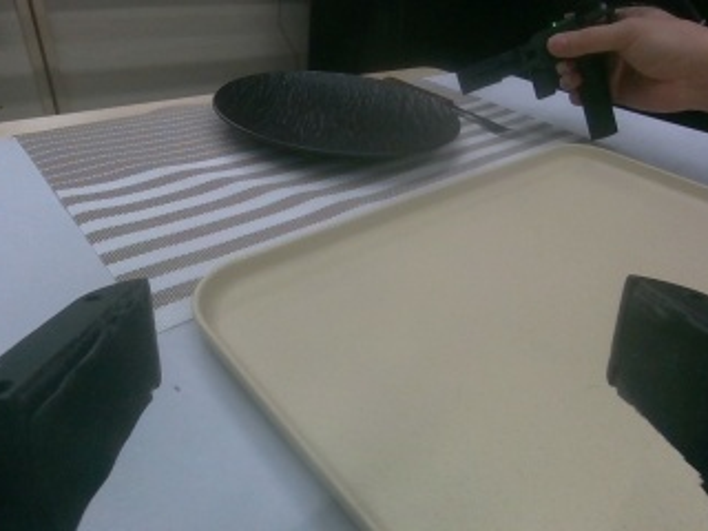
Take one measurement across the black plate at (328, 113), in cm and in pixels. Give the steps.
True size ≈ 20.5 cm
Edge pixels: (213, 102), (460, 125)
Size in pixels = √((460 - 213)² + (125 - 102)²) = 248 px
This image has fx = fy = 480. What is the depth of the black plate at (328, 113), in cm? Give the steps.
Depth = focal length × true size / size in pixels = 480 × 20.5 / 248 = 39.7 cm
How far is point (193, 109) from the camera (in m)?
0.440
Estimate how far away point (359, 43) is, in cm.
147.0
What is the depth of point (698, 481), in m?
0.170
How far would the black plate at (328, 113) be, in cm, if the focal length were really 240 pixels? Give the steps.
Depth = focal length × true size / size in pixels = 240 × 20.5 / 248 = 19.8 cm
